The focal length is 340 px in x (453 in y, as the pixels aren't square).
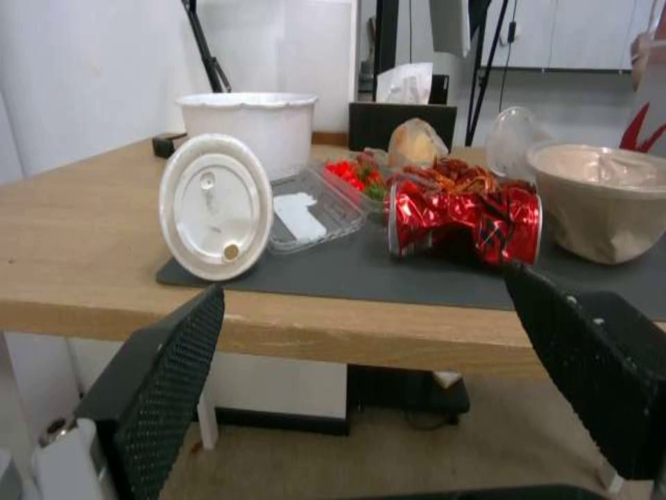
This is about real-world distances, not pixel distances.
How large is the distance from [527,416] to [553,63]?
2.00 m

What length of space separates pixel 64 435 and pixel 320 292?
0.20 metres

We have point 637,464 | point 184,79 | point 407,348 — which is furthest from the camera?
point 184,79

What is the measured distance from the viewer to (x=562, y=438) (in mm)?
1120

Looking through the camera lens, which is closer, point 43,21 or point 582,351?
point 582,351

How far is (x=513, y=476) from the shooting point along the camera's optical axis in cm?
101.0

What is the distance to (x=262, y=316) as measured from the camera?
236mm

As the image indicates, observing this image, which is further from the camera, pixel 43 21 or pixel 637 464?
pixel 43 21

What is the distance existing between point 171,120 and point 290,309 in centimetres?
75.6

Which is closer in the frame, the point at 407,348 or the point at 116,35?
the point at 407,348

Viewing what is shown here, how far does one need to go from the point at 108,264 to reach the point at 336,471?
87.4 cm

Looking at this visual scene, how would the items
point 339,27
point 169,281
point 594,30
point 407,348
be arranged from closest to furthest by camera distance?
1. point 407,348
2. point 169,281
3. point 339,27
4. point 594,30

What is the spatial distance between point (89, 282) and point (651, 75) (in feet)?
2.35

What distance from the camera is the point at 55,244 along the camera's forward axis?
32.1cm

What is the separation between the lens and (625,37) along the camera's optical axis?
2234 mm

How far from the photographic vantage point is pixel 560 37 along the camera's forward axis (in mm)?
2258

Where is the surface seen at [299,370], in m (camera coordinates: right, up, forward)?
(-0.108, -0.259, 1.043)

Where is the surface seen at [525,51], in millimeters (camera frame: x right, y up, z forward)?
(1305, 1066, 2296)

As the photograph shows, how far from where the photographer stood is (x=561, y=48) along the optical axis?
2.28 m

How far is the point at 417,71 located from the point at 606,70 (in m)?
2.42

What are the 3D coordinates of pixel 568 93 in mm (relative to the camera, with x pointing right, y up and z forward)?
(1823, 968, 2620)

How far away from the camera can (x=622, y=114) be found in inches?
103.12

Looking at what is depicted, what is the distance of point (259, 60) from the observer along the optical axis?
0.78 meters
